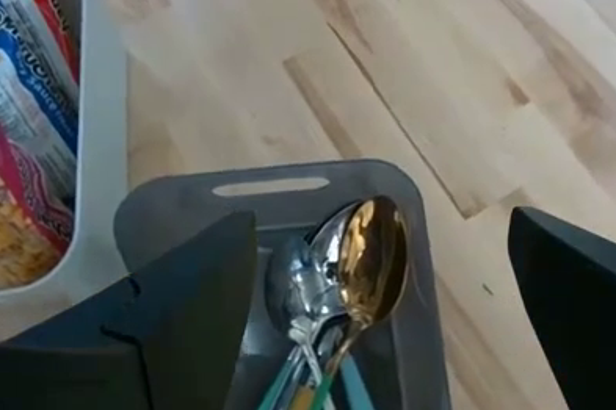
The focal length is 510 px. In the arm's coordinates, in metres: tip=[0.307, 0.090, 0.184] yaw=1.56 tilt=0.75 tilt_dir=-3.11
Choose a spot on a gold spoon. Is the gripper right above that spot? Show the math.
Gold spoon: pixel (373, 241)
Going straight down, the gripper lands at: (379, 305)
Gap right in the picture ≈ -0.002 m
Gap up in the picture ≈ 0.028 m
Picture right, in the arm's axes = (cos(yaw), sin(yaw)) = (cos(1.56), sin(1.56)) = (0.011, 1.000)
Picture up, in the arm's axes = (-sin(yaw), cos(yaw)) = (-1.000, 0.011)
Move = gap right * picture right + gap up * picture up = -0.002 * (0.011, 1.000) + 0.028 * (-1.000, 0.011) = (-0.028, -0.002) m
Goal = tip + move = (0.307, 0.090) + (-0.028, -0.002) = (0.279, 0.088) m
Distance to move = sqrt((-0.028)^2 + (-0.002)^2) = 0.028 m
Lined up (within 0.02 m)? 0.028 >= 0.02, so no
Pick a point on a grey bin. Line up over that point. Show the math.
Grey bin: pixel (176, 205)
Going straight down, the gripper lands at: (379, 305)
Gap right in the picture ≈ -0.093 m
Gap up in the picture ≈ 0.041 m
Picture right, in the arm's axes = (cos(yaw), sin(yaw)) = (cos(1.56), sin(1.56)) = (0.011, 1.000)
Picture up, in the arm's axes = (-sin(yaw), cos(yaw)) = (-1.000, 0.011)
Move = gap right * picture right + gap up * picture up = -0.093 * (0.011, 1.000) + 0.041 * (-1.000, 0.011) = (-0.042, -0.093) m
Goal = tip + move = (0.307, 0.090) + (-0.042, -0.093) = (0.265, -0.003) m
Distance to move = sqrt((-0.042)^2 + (-0.093)^2) = 0.102 m
Lined up already (within 0.02 m)? 0.102 >= 0.02, so no
